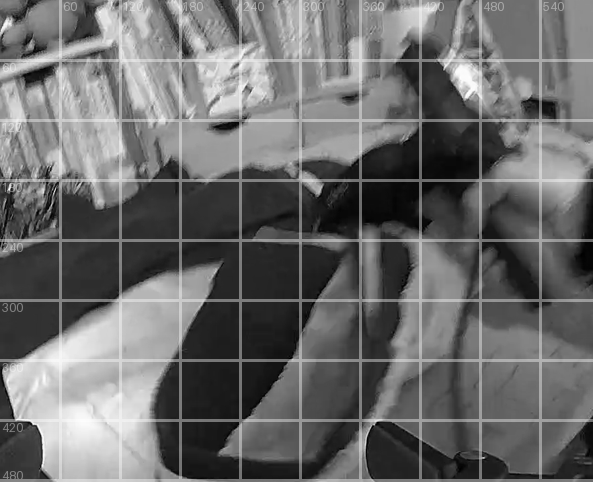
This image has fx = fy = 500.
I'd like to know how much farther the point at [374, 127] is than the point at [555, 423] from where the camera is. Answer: The point at [374, 127] is 23.9 in farther back.
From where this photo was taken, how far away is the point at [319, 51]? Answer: Around 32.0 in.
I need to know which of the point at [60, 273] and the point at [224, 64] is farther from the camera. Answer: the point at [224, 64]
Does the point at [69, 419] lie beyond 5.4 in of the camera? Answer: yes
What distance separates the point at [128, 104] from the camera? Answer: It's roughly 25.3 in from the lens.
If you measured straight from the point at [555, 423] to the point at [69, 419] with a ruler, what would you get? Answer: Around 11.0 in, point to point.
